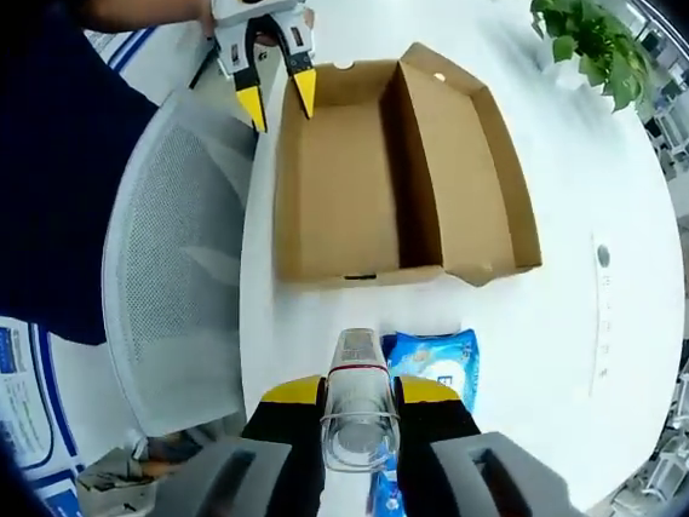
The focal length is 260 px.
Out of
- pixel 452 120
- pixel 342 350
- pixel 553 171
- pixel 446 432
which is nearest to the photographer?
pixel 446 432

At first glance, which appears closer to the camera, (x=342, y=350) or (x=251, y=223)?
(x=342, y=350)

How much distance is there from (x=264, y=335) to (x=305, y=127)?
1.020ft

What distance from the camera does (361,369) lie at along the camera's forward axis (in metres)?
0.10

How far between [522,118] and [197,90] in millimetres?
2147

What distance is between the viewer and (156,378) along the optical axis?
0.692 ft

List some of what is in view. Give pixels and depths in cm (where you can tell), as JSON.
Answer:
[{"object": "potted plant", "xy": [583, 34]}, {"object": "bottle", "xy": [359, 434], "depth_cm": 6.7}, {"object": "blue pack", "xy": [432, 360], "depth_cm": 25.2}, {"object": "box", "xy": [336, 185], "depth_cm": 33.4}, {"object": "white mesh chair", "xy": [177, 282]}]

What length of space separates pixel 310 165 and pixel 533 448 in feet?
1.87

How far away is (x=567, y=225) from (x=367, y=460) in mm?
437

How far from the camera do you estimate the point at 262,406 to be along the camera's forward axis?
0.251ft

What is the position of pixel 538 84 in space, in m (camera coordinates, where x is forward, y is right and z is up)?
(0.347, 0.430, 0.406)

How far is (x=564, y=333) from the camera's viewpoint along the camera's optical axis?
265mm

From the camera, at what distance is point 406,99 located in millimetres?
272

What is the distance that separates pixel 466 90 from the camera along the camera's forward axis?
313 millimetres

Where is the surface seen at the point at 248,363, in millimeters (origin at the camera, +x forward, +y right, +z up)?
(308, -131, -141)

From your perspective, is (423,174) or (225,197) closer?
(423,174)

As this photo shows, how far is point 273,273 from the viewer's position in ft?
1.07

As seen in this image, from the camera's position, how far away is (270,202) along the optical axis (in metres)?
0.35
